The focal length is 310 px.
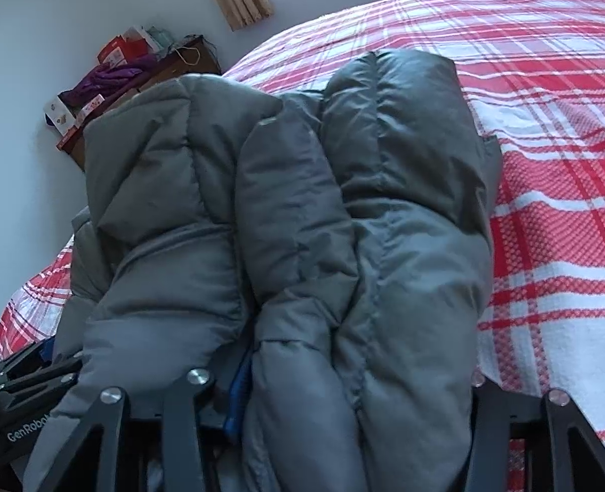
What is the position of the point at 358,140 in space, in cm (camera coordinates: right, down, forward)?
(2.1, -4.1, 11.4)

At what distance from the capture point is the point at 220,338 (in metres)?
0.105

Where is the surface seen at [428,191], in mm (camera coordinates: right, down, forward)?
(43, -19, 100)

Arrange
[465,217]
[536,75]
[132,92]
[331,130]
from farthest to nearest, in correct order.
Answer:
[132,92]
[536,75]
[331,130]
[465,217]

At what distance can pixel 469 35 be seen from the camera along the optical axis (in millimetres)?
283

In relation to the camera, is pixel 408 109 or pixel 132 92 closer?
pixel 408 109

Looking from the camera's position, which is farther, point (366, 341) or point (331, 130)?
point (331, 130)

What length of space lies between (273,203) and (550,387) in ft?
0.389

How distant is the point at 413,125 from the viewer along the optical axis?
0.104 m

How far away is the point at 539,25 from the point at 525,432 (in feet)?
1.574

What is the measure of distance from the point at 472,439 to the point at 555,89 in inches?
9.84

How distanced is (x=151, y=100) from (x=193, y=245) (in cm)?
7.7

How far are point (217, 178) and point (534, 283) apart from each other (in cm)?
13.7

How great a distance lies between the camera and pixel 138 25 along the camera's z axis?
63.27 inches

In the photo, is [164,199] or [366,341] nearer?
[366,341]

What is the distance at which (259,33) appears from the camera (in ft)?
5.741

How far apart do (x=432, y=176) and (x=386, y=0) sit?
1.108m

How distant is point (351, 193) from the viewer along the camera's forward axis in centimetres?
11.2

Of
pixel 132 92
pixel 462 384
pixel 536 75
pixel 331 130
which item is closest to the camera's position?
pixel 462 384

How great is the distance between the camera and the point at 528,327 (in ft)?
0.287

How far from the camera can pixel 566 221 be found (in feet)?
0.332

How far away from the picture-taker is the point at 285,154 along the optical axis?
0.114 metres

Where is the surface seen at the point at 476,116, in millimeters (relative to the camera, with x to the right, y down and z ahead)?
(115, -88, 172)
